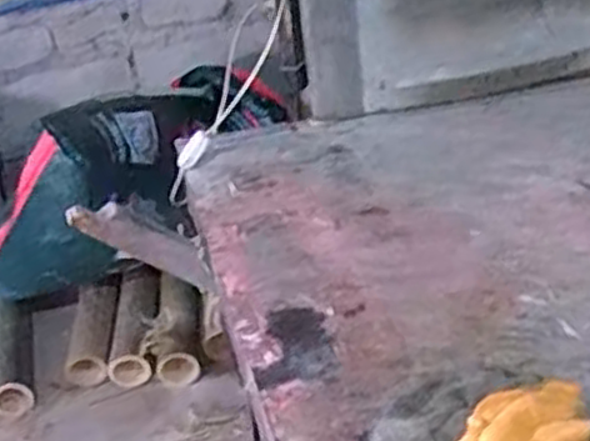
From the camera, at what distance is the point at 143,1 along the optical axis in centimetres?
183.9

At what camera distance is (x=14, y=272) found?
1.597 meters

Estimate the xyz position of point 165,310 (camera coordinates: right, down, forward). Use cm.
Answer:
(-23.0, 15.9, 155.6)

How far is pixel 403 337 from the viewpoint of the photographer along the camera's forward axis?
77.2 centimetres

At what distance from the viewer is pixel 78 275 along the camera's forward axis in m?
1.605

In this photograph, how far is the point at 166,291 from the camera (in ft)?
5.159

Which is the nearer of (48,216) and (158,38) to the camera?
(48,216)

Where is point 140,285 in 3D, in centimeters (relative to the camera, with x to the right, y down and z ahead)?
(-28.2, 11.9, 160.2)

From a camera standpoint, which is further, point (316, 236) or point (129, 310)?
point (129, 310)

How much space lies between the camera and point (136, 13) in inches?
72.94

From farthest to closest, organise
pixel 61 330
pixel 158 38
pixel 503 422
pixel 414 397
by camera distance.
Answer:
pixel 158 38
pixel 61 330
pixel 414 397
pixel 503 422

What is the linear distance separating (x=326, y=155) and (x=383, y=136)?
80mm

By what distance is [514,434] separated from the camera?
1.998 feet

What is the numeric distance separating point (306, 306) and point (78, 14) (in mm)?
1234

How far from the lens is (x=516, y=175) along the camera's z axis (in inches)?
39.73

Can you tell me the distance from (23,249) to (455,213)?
0.896m

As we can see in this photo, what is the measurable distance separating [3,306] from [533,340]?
1172 mm

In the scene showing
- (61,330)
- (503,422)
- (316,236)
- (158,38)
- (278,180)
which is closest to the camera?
(503,422)

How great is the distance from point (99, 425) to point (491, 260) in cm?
85.4

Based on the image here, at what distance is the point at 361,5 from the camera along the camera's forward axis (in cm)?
110.7

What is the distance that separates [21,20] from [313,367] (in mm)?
1330

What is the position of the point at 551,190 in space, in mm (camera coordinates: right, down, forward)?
(290, -34, 973)

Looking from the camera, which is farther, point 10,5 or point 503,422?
point 10,5
